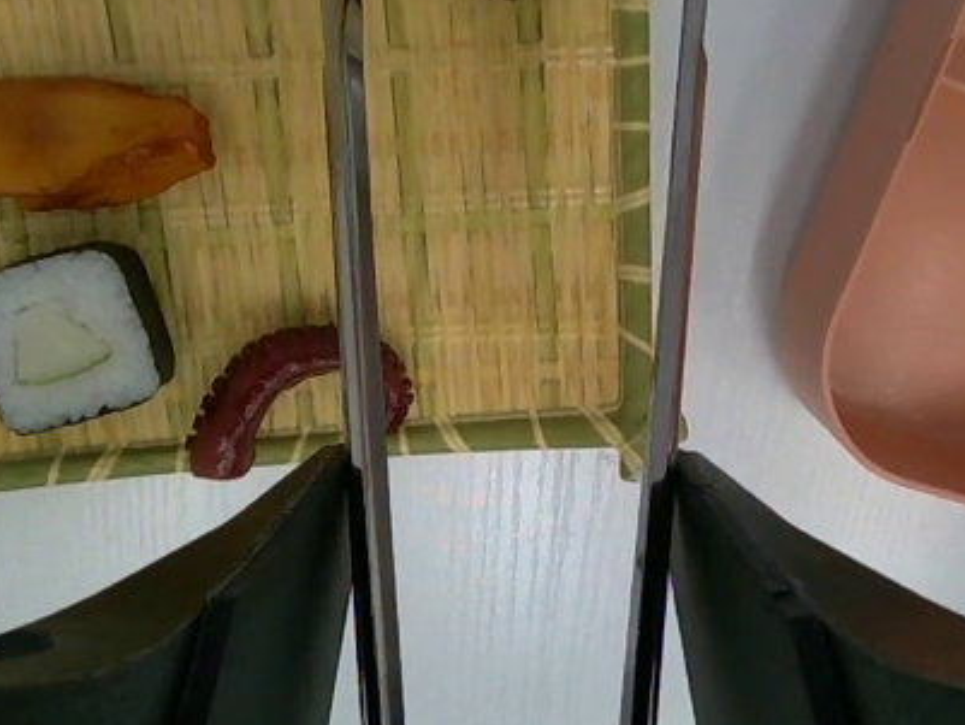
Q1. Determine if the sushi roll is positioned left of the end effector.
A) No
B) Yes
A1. B) Yes

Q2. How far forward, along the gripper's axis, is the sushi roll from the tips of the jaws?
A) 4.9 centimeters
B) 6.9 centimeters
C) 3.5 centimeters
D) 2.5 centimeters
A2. B) 6.9 centimeters

